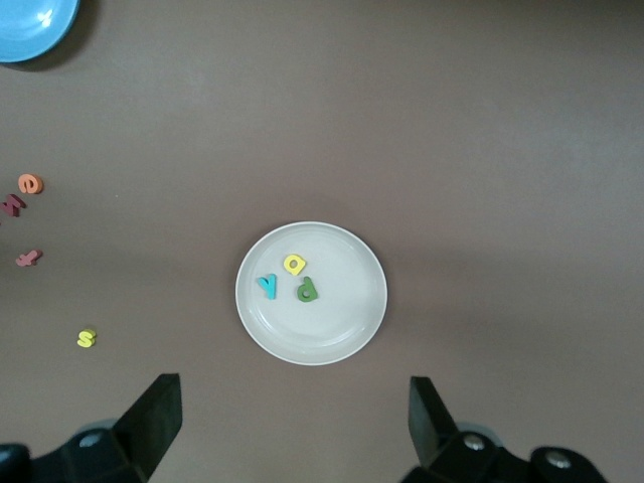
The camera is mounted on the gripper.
Q1. how far is the plate at pixel (305, 329) away from the gripper tips
(in mm) Return JSON.
A1. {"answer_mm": 383}

